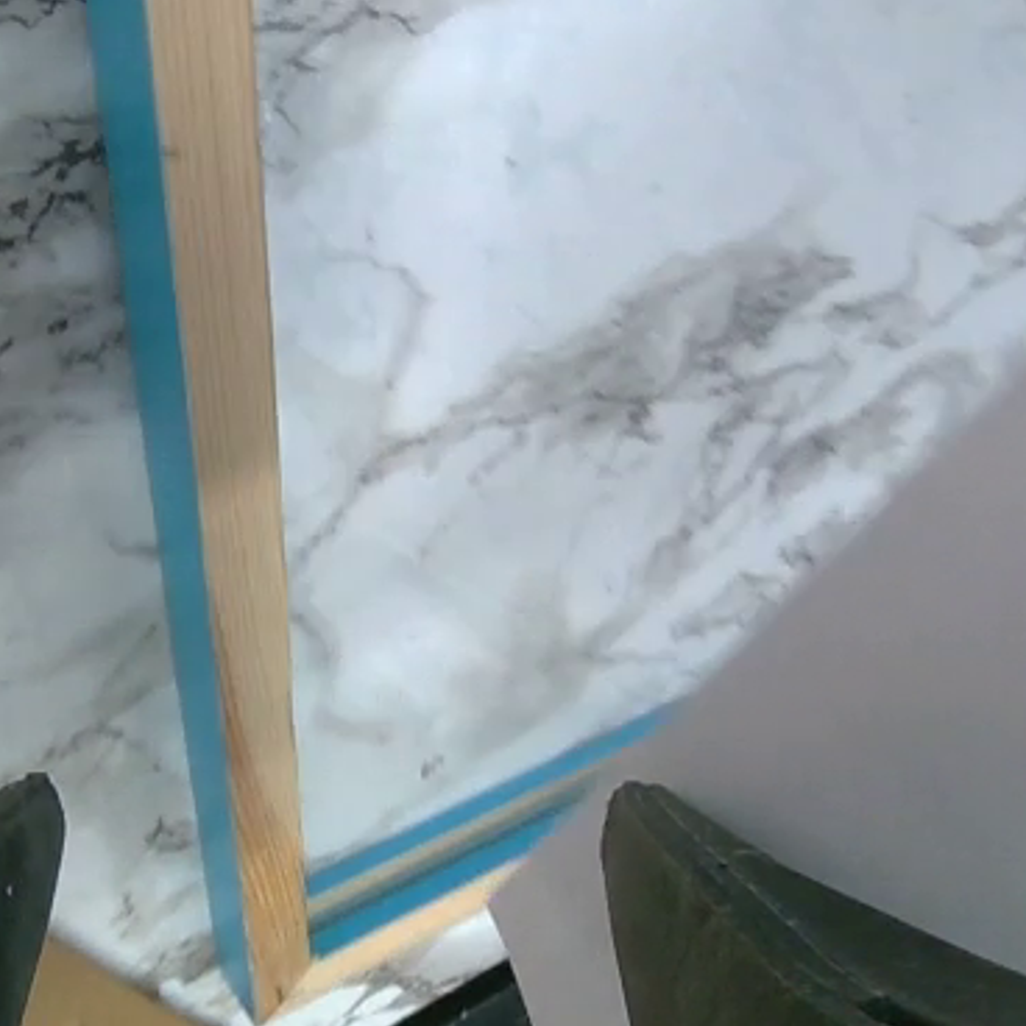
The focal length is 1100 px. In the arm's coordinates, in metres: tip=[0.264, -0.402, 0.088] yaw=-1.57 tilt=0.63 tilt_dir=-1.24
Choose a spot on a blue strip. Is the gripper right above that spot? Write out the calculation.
Blue strip: at (199, 692)
Where the gripper would land: (130, 582)
Offset right in the picture ≈ 0.005 m
Offset up in the picture ≈ -0.021 m
Picture right, in the arm's axes = (cos(yaw), sin(yaw)) = (cos(-1.57), sin(-1.57)) = (0.001, -1.000)
Picture up, in the arm's axes = (-sin(yaw), cos(yaw)) = (1.000, 0.001)
Move = offset right × picture right + offset up × picture up = 0.005 × (0.001, -1.000) + (-0.021) × (1.000, 0.001) = (-0.021, -0.005) m
Target = tip + move = (0.264, -0.402) + (-0.021, -0.005) = (0.243, -0.407) m
Distance to move = √((-0.021)² + (-0.005)²) = 0.022 m
Lined up (within 0.02 m)? 0.022 ≥ 0.02, so no
